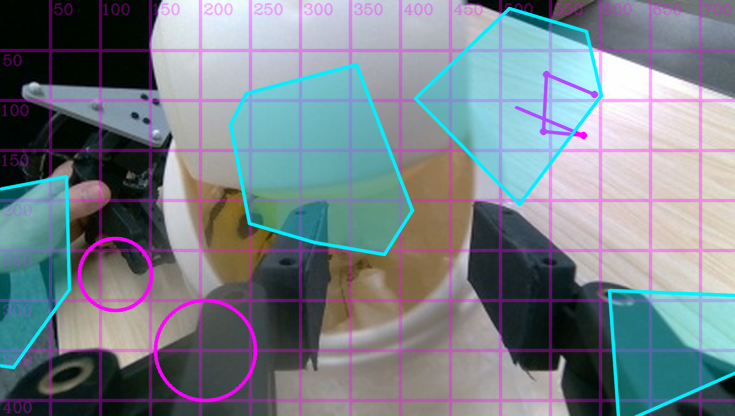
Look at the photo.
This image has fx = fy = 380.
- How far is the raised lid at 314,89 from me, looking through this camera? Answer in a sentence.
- It's roughly 0.095 metres from the lens.
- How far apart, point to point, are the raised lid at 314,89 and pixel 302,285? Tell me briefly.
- Roughly 0.050 metres in a straight line.
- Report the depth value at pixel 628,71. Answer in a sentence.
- The depth is 0.405 metres.
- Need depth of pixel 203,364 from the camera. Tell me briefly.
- 0.052 metres, roughly.
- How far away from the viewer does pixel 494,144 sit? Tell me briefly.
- Estimated at 0.126 metres.
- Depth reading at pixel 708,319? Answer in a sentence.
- It's 0.234 metres away.
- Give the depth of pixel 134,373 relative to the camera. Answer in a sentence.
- It's 0.061 metres away.
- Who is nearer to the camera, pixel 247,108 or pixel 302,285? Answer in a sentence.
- Pixel 302,285 is the nearer one.
